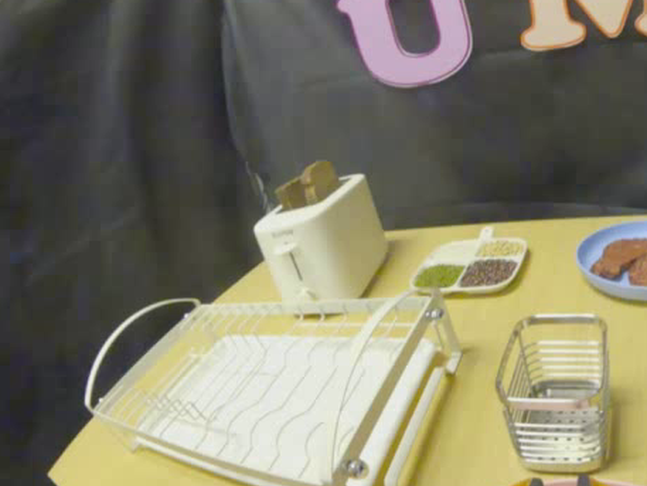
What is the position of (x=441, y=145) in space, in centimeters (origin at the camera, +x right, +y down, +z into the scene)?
(23.5, -23.9, 95.3)

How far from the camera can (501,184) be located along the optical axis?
91.2 centimetres

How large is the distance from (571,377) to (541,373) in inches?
1.13

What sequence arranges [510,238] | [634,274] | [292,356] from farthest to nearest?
1. [510,238]
2. [292,356]
3. [634,274]

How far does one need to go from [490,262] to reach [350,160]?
1.785ft

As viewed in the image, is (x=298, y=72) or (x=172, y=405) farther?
(x=298, y=72)

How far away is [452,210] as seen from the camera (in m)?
1.013

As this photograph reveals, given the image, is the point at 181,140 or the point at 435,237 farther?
the point at 181,140

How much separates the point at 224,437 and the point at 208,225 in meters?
0.786

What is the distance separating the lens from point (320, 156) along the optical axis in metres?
1.151

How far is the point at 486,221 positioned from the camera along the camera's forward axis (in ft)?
3.189

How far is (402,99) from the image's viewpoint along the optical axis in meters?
0.958

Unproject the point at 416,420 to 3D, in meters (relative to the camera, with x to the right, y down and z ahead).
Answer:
(0.079, 0.192, 0.410)

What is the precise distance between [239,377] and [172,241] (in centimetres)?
62.8

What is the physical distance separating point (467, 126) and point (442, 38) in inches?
8.80

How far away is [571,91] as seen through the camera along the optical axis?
73.7 cm

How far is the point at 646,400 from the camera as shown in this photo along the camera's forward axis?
0.328 meters

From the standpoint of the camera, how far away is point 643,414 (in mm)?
316

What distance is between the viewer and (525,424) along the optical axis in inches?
11.94

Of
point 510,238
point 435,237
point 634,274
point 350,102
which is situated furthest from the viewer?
point 350,102

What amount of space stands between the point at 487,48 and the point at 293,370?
2.390ft

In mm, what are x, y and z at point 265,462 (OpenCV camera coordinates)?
(-89, 259, 462)
